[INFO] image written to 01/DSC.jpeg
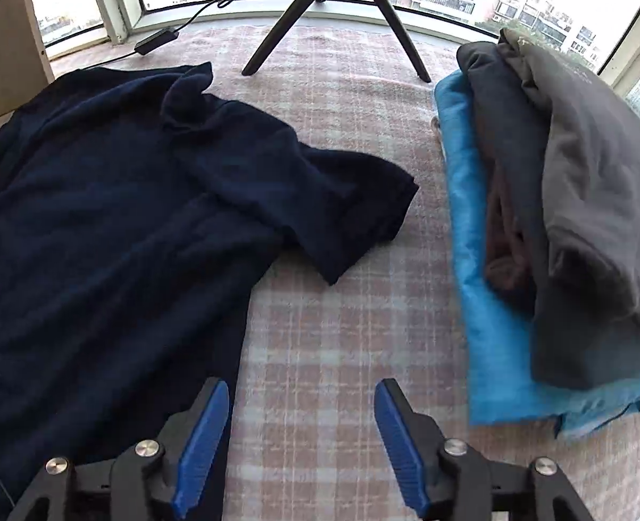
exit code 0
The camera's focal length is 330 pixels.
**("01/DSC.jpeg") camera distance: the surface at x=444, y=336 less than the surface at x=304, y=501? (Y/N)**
N.

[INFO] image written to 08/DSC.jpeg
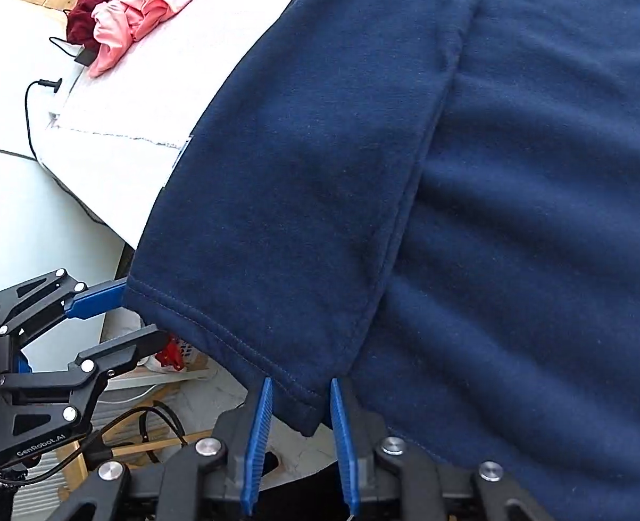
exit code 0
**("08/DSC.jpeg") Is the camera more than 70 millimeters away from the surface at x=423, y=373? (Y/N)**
Y.

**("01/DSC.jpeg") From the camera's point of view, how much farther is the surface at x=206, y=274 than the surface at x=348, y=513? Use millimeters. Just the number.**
55

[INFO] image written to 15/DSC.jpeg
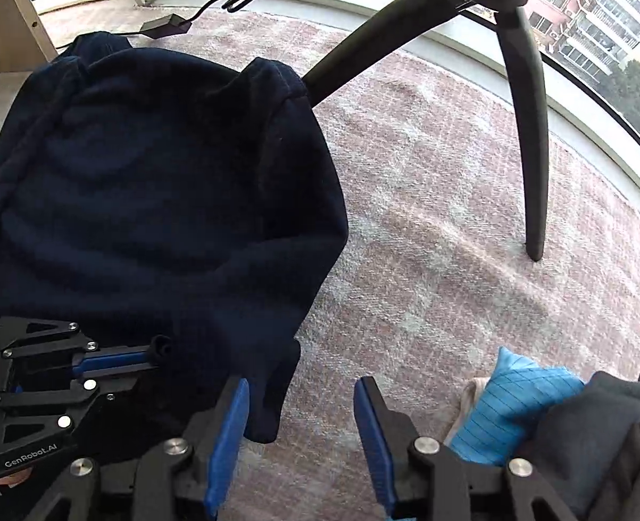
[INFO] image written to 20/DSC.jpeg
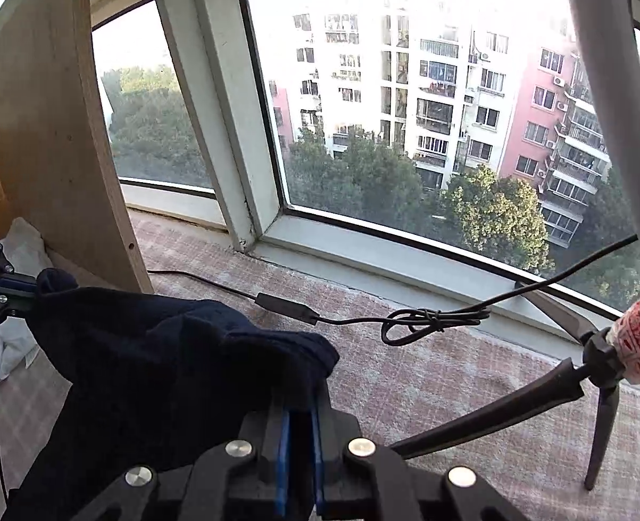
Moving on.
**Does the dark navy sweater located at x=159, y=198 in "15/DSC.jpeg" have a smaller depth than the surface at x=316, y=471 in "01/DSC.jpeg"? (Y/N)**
N.

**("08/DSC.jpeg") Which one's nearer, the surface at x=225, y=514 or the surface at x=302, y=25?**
surface at x=225, y=514

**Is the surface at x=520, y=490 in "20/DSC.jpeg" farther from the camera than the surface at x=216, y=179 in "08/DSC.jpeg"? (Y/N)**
Y.

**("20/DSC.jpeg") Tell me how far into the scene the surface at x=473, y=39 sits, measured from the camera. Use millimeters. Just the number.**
201

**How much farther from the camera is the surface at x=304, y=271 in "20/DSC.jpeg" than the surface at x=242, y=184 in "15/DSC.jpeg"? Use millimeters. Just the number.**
165

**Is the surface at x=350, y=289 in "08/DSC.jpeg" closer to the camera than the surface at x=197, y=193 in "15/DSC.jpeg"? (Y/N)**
Y.

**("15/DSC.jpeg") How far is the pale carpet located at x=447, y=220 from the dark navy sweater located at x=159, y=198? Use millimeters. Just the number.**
203

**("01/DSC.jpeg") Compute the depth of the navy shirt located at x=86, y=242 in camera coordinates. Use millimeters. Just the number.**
218

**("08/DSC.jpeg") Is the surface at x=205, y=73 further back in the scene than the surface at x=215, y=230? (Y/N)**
Y.

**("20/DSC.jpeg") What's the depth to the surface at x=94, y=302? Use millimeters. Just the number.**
152

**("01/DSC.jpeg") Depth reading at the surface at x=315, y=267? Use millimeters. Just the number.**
232

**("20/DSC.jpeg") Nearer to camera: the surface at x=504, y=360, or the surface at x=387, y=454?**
surface at x=387, y=454

